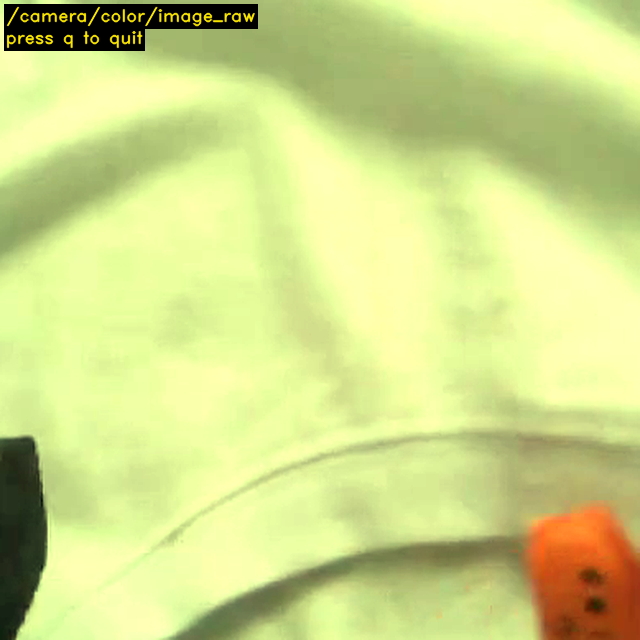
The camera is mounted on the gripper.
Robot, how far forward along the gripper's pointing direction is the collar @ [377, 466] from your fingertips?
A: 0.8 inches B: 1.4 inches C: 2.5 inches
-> B
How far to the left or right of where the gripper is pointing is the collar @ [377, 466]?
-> Right 0.1 inches
